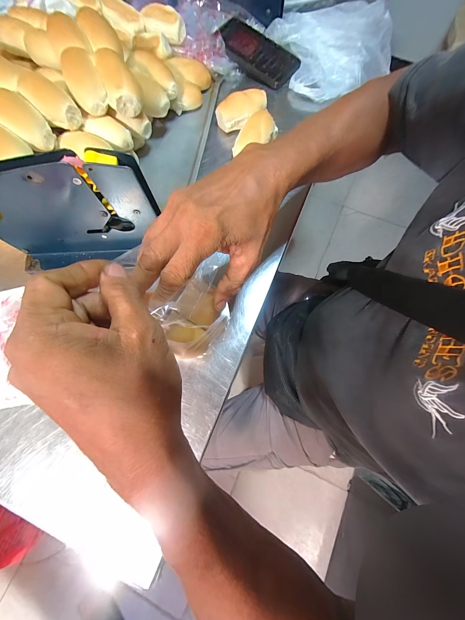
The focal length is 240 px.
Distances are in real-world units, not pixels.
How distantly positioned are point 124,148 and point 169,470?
41.1cm

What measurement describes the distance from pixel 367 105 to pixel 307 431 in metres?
0.48

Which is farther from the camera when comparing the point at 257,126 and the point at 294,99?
the point at 294,99

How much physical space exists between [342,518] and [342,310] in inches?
35.85

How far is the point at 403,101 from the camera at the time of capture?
23.3cm

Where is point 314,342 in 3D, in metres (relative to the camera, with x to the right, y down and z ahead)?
(0.131, 0.051, 0.375)

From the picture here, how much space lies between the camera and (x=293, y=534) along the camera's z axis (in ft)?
2.71

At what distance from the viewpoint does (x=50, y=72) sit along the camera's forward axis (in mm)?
348

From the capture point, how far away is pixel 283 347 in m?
0.44

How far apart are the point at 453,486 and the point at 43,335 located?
263 mm

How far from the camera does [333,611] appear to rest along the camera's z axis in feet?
0.57

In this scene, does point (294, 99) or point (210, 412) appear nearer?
point (210, 412)

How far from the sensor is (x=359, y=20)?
39.7cm

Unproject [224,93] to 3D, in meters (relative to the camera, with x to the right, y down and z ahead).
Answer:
(-0.015, -0.404, 0.439)

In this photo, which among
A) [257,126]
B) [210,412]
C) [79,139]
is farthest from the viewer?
[257,126]

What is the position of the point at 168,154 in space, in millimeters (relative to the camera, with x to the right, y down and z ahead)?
(-109, -265, 401)

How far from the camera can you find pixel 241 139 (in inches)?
13.86

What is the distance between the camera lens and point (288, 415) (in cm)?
45.3

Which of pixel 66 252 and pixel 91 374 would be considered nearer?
pixel 91 374

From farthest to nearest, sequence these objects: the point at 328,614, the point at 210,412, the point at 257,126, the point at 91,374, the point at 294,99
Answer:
the point at 294,99 > the point at 257,126 > the point at 210,412 > the point at 328,614 > the point at 91,374

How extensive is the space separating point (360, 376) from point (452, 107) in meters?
0.26

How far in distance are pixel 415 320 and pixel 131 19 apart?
2.196 ft

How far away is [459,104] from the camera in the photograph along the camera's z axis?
0.19 m
